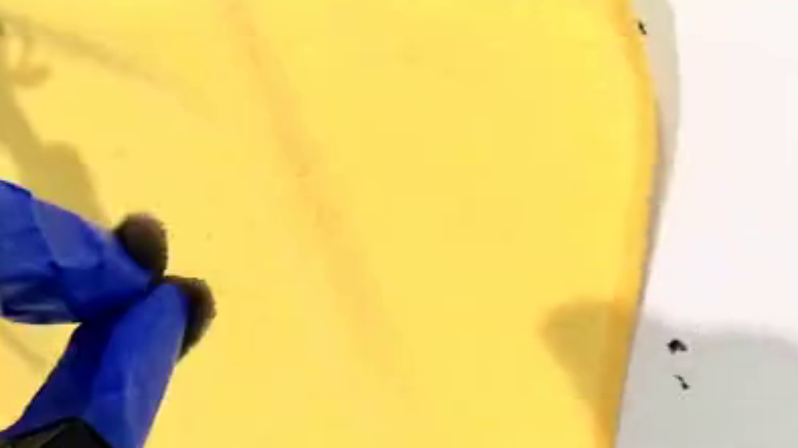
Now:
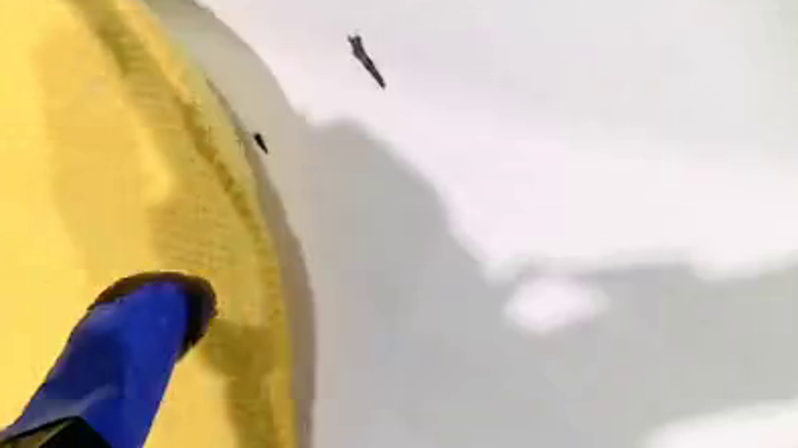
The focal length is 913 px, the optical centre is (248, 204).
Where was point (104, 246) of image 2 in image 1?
[493, 130]
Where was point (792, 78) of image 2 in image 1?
out of view
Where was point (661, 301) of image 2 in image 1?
out of view
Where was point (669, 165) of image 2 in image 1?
out of view
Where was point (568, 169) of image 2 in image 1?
out of view
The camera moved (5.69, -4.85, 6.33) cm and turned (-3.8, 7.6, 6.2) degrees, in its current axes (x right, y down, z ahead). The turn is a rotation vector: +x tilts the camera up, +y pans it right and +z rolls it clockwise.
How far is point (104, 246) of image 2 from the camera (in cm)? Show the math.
Same point in image 1: (493, 130)
Lens distortion: small
Without the rotation = (493, 130) rotated by (3.8, -7.6, -6.2) degrees = (356, 52)
Parallax in x = 356 - 104 = 252 px
Pixels from centre = 356 - 248 = 108 px
Depth = (focal length · move right - pixels from centre · move ahead) / parallax = (913 · 5.69 - 108 · 6.33) / 252 = (5194.97 - 683.64) / 252 = 4511.33 / 252 = 17.9 cm
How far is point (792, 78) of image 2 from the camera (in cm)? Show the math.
Same point in image 1: out of view, so can't triangulate
Estimated depth ≈ 11.8 cm
